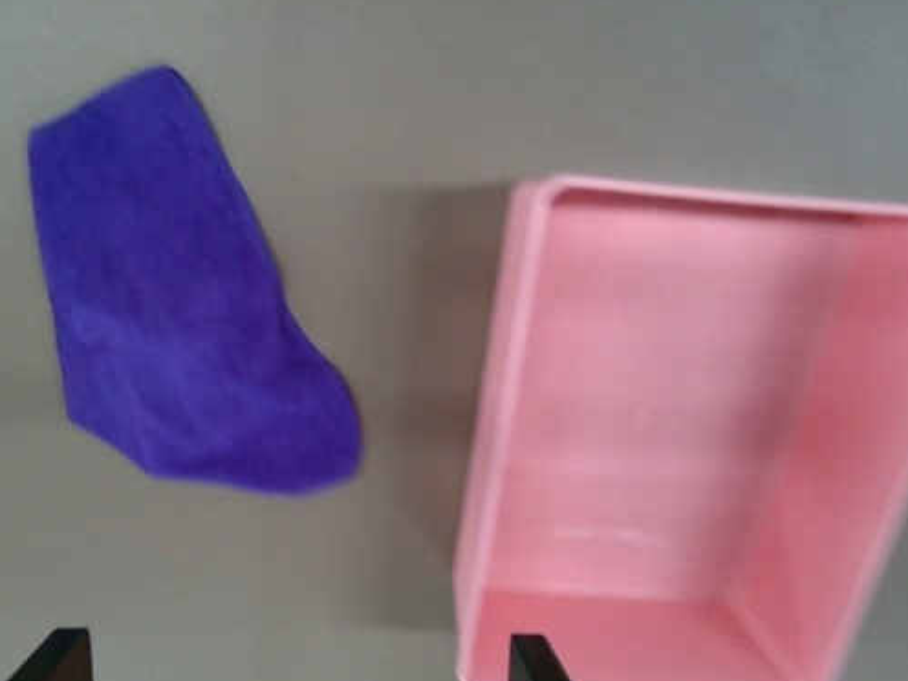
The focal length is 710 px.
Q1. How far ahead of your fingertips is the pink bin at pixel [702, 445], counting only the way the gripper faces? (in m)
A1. Approximately 0.326 m.

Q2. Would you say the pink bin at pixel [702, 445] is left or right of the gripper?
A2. Right.

